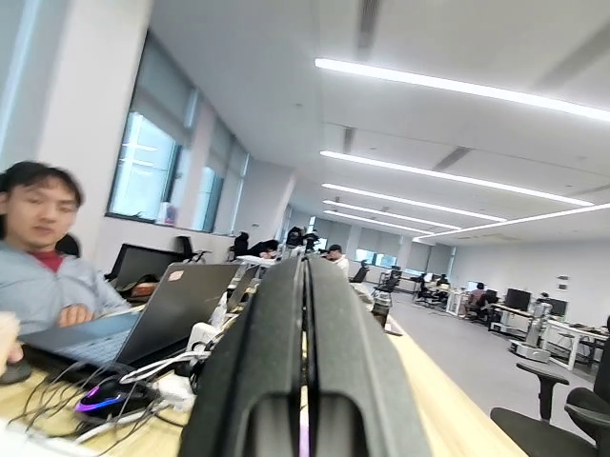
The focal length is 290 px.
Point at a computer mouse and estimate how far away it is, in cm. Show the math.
Pixel: (105, 402)
Opposite edges: (109, 379), (118, 415)
Span in the image = √((118 - 109)² + (415 - 379)²) = 37 px
True span ≈ 6.1 cm
Distance = focal length × true span / span in the image = 290 × 6.1 / 37 = 47.8 cm
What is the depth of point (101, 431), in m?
0.44
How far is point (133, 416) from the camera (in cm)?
47.5
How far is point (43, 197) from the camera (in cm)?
83.1
